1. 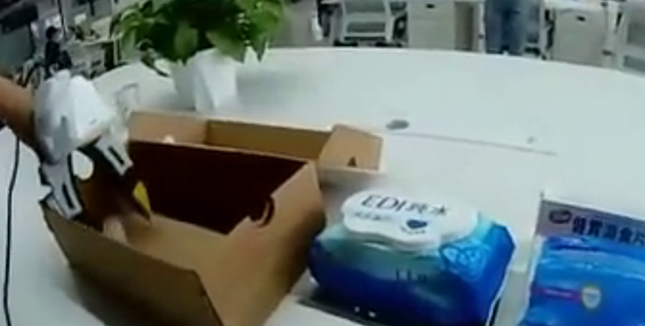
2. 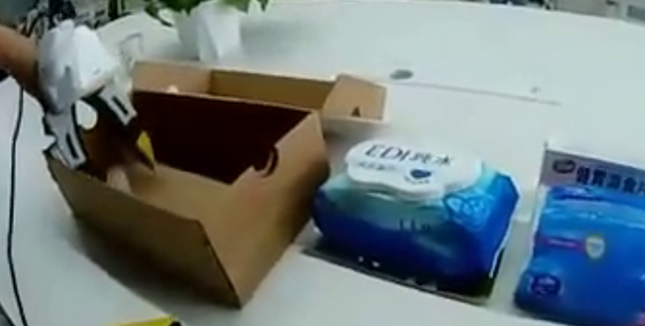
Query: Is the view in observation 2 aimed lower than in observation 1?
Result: Yes
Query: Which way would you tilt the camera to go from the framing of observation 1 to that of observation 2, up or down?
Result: Down
